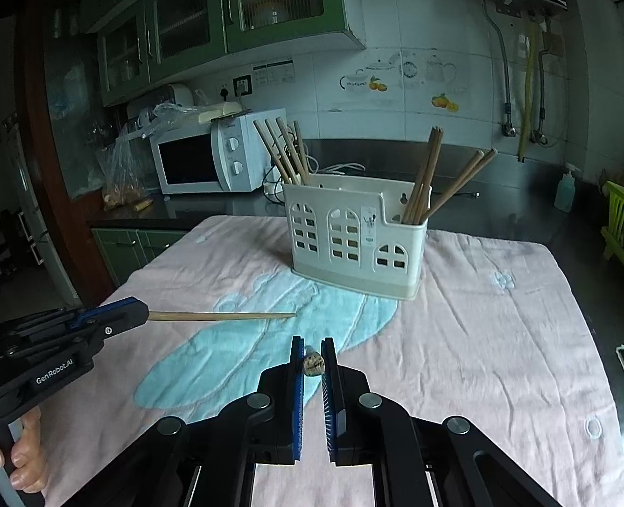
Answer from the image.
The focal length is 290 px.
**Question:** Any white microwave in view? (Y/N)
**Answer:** Y

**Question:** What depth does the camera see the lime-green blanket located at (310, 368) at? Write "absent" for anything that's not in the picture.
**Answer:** absent

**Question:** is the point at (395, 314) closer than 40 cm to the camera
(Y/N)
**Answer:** Y

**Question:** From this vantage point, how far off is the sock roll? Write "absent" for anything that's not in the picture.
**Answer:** absent

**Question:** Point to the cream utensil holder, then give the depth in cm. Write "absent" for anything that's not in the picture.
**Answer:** (354, 241), 36.2 cm

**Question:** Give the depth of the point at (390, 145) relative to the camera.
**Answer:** About 97.8 cm from the camera.

